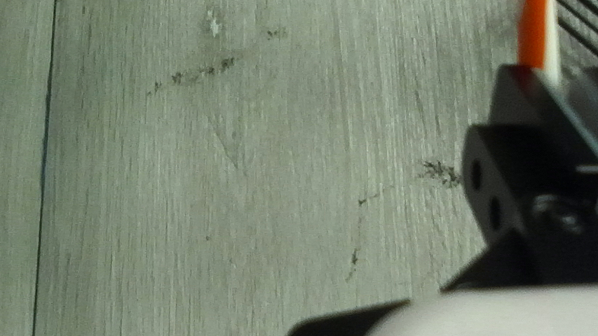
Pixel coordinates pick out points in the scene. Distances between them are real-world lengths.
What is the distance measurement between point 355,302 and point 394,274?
2.3cm

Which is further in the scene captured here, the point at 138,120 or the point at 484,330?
the point at 138,120

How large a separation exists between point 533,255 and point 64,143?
1.096 ft

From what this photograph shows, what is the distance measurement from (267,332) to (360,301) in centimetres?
4.7

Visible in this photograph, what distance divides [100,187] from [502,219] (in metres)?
0.299

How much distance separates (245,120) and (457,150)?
0.108 meters

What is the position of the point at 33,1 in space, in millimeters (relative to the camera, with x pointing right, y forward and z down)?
(-154, 426, -97)

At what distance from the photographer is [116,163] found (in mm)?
395

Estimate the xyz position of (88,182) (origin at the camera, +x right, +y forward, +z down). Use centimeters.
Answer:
(-11.1, 39.4, 0.7)

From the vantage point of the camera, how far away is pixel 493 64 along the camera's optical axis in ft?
1.271

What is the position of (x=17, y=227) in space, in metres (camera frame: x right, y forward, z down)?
(-0.148, 0.392, 0.031)

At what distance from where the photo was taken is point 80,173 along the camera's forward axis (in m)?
0.396

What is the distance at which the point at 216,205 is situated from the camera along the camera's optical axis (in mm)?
384

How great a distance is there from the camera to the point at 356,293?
36.6 cm

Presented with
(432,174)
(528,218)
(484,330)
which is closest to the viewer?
(484,330)

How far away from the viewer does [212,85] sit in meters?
0.400

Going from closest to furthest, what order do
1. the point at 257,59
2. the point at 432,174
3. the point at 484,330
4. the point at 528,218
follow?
the point at 484,330, the point at 528,218, the point at 432,174, the point at 257,59

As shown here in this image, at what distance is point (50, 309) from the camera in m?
0.379

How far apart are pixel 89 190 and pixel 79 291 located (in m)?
0.052

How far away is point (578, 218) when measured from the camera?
0.386ft

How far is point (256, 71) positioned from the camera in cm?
40.0

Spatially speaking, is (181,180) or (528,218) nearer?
(528,218)
